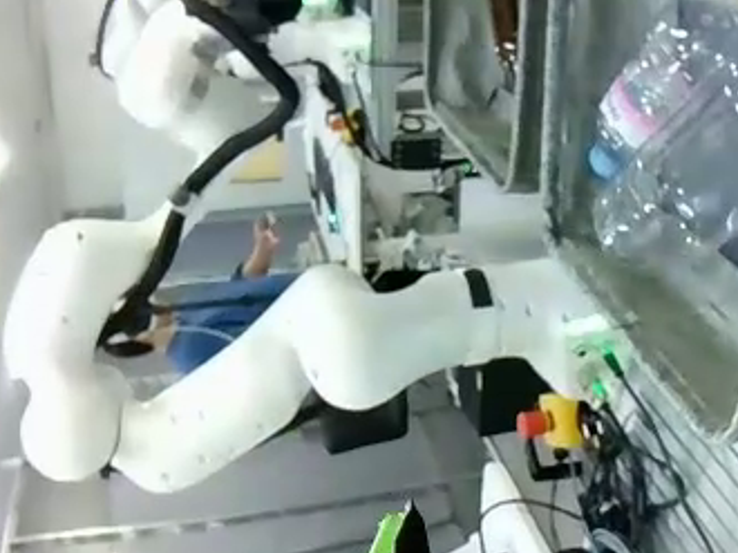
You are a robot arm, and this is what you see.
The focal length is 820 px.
The depth of pixel (x=249, y=502) exceeds that of pixel (x=734, y=455) by 284 centimetres.
Looking through the camera, pixel (x=555, y=482) is about 114 centimetres away.
Of the two, pixel (x=417, y=115) and pixel (x=687, y=471), the one nearest the camera is pixel (x=687, y=471).
Pixel (x=211, y=522) sits 349 centimetres from the camera.
The distance between the lens and pixel (x=551, y=372) is 97 centimetres.
